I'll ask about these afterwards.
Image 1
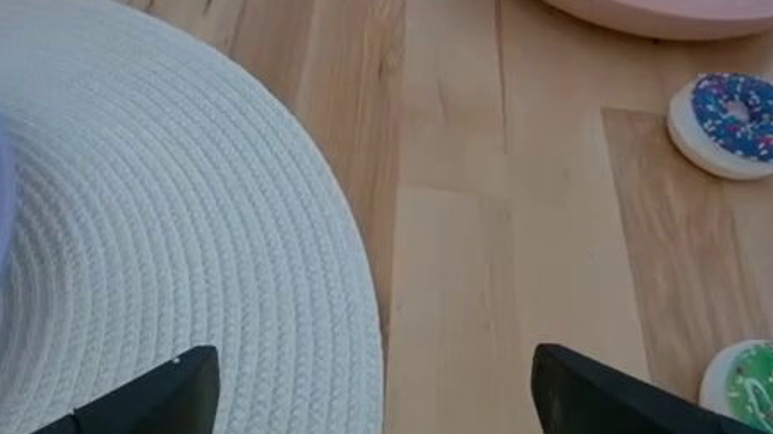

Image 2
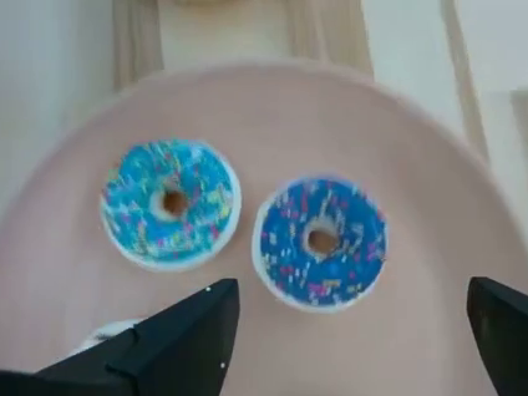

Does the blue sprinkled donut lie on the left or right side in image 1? right
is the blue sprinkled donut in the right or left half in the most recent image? left
